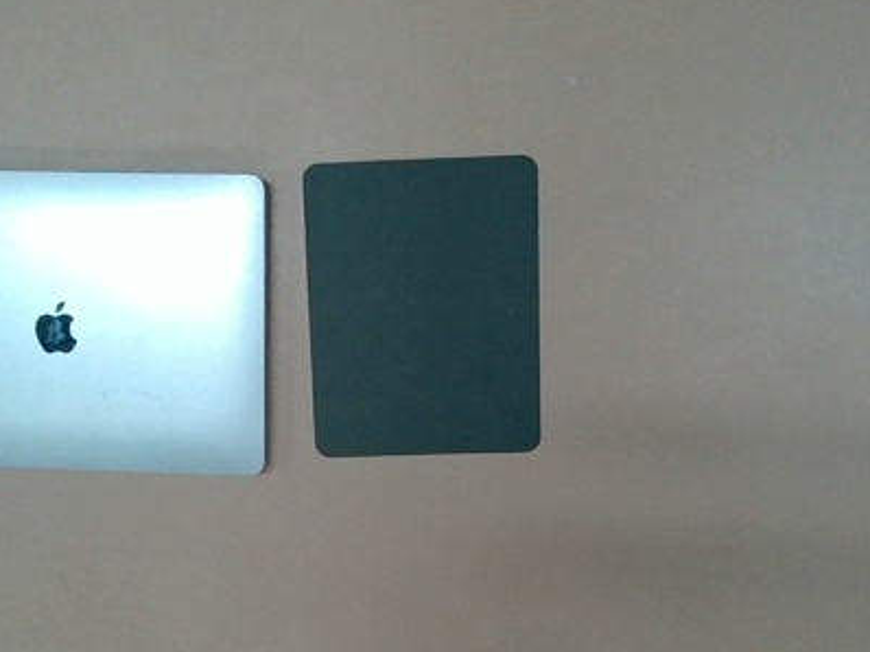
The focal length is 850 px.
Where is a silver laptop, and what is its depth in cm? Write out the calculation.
Location: (46, 318)
Edge pixels: (50, 466), (55, 173)
Size in pixels = √((55 − 50)² + (466 − 173)²) = 293 px
Actual size ≈ 21.0 cm
Depth = focal length × actual size ÷ size in pixels = 850 × 21.0 ÷ 293 = 60.9 cm
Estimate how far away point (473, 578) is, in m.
0.63
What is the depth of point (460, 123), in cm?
58.4
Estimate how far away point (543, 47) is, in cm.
57.6
